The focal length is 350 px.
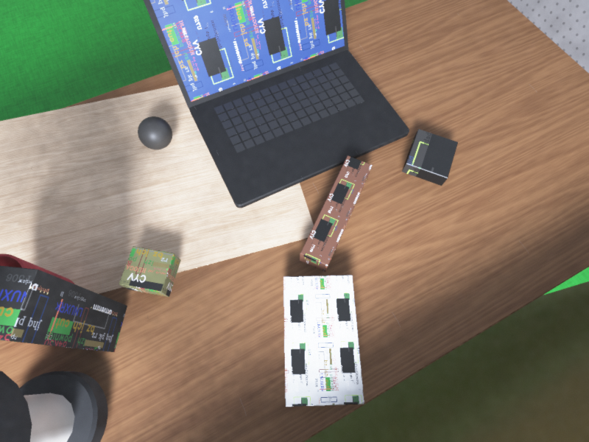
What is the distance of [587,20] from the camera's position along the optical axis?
27.02 inches

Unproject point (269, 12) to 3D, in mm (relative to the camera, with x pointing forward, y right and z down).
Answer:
(622, -45, -369)

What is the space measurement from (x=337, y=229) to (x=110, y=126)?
465 mm

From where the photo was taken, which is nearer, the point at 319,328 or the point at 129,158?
the point at 319,328

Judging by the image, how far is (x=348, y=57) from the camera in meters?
0.71

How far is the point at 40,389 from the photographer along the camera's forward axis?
449 mm

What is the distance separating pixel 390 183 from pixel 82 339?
0.51 meters

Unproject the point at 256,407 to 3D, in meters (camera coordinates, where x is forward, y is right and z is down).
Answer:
(0.475, -0.051, 0.253)

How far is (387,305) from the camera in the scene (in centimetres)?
53.1

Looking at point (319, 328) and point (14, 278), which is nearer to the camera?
point (14, 278)

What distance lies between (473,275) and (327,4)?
545 millimetres

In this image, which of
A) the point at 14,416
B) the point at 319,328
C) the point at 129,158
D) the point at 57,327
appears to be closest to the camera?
the point at 14,416

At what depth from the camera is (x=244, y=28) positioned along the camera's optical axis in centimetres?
62.0

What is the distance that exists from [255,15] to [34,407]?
25.47 inches

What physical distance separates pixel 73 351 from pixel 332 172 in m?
0.48

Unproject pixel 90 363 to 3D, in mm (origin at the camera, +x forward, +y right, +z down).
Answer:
(494, -287, 201)

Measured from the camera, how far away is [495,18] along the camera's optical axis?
78.5cm

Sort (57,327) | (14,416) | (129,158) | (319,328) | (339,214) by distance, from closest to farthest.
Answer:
(14,416), (57,327), (319,328), (339,214), (129,158)

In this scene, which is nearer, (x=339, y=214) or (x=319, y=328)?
(x=319, y=328)

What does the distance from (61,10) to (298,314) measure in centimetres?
201.1

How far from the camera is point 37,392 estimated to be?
448mm

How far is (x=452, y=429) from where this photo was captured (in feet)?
1.64

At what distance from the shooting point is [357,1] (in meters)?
1.75
